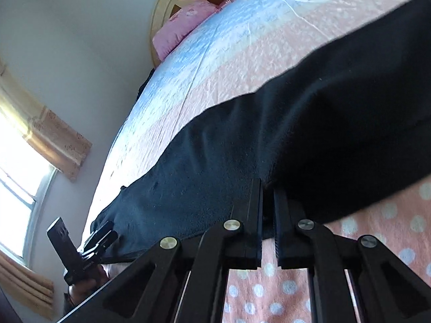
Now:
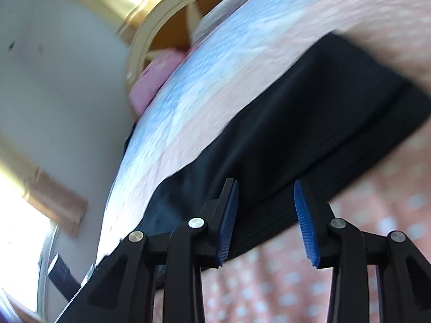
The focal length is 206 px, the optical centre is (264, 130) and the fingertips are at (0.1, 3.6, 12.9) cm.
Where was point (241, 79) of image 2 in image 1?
[303, 22]
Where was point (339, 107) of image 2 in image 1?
out of view
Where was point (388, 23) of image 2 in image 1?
out of view
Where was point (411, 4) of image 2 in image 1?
out of view
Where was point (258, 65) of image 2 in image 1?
[326, 11]
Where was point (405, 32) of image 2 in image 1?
out of view
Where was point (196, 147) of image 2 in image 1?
[242, 85]
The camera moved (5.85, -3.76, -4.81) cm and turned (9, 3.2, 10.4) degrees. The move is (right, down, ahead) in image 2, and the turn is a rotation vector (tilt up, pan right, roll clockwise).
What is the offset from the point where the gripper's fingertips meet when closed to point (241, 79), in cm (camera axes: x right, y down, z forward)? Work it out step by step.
Match in image 1: (303, 22)
Lens distortion: too large to triangulate
Estimated depth ≈ 36.2 cm
Right of the camera ≈ -4.3 cm
Down from the camera ≈ -9.2 cm
From the fingertips = (right, down, depth) - fingertips = (-4.3, -9.2, 36.2) - (0.1, 3.6, 12.9) = (-4.4, -12.8, 23.3) cm
Would the fingertips close on that exact spot? no
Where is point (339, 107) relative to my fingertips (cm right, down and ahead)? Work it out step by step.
Match in image 1: out of view, so can't triangulate
Estimated depth ≈ 14.9 cm
Right of the camera ≈ 5.7 cm
Down from the camera ≈ -1.8 cm
From the fingertips = (right, down, depth) - fingertips = (5.7, -1.8, 14.9) - (0.1, 3.6, 12.9) = (5.6, -5.4, 2.0) cm
Would the fingertips close on that exact spot? no
